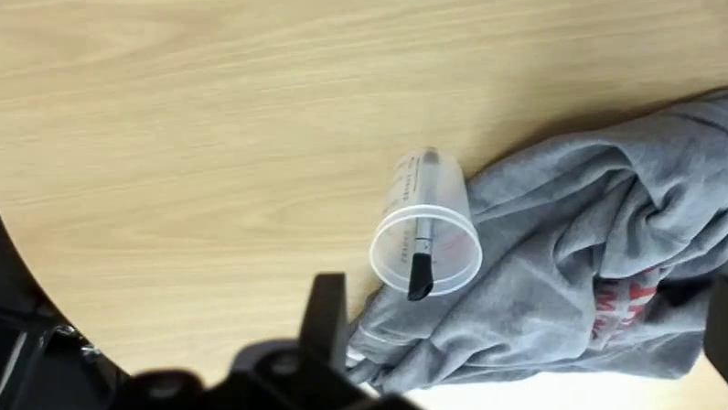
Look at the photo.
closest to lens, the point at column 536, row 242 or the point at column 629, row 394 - The point at column 536, row 242.
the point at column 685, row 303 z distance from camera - 651mm.
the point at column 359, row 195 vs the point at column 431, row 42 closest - The point at column 431, row 42.
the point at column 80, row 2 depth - 554mm.
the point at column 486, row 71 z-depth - 561mm.
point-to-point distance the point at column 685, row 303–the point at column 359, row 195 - 342mm.
